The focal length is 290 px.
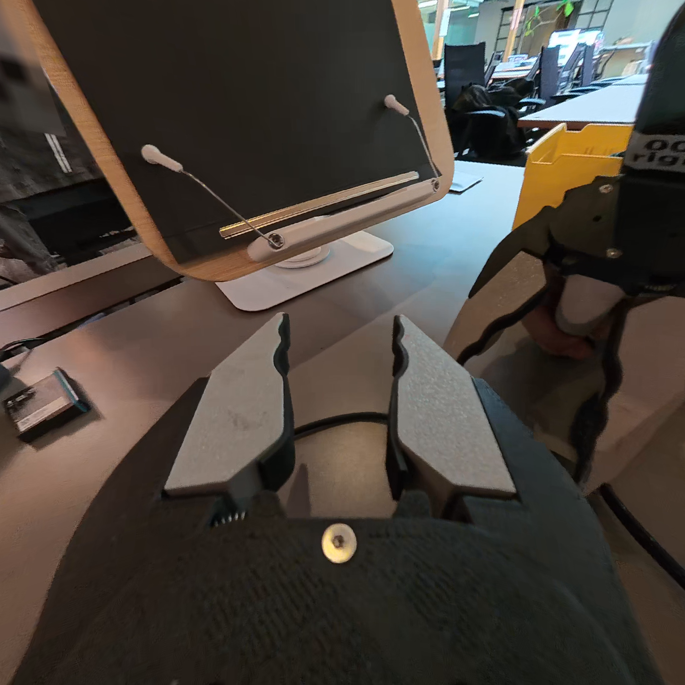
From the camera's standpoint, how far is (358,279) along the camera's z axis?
34.4 cm

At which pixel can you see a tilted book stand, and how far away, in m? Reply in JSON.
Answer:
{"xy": [259, 111], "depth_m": 0.217}

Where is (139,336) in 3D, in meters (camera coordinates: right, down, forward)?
(-0.202, -0.006, 0.286)

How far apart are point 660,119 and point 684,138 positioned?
0.048 feet

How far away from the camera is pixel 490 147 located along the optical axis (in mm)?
1758

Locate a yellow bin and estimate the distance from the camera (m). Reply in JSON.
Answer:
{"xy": [556, 174], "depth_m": 0.323}

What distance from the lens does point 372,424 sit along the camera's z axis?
0.662 ft

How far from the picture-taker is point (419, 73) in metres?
0.303

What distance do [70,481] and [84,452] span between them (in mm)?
19

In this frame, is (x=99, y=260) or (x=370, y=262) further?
(x=99, y=260)

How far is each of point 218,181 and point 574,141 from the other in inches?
20.85

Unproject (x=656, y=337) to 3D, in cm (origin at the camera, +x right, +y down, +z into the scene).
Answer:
(14.1, -0.2, 13.0)

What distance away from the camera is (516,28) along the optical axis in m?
4.908

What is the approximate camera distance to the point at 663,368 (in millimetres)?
125

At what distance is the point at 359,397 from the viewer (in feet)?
0.716

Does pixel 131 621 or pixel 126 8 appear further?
pixel 126 8

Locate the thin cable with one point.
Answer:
(341, 417)

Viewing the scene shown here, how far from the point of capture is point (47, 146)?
1.138 metres

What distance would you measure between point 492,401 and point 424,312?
216 millimetres

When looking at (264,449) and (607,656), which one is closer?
(607,656)
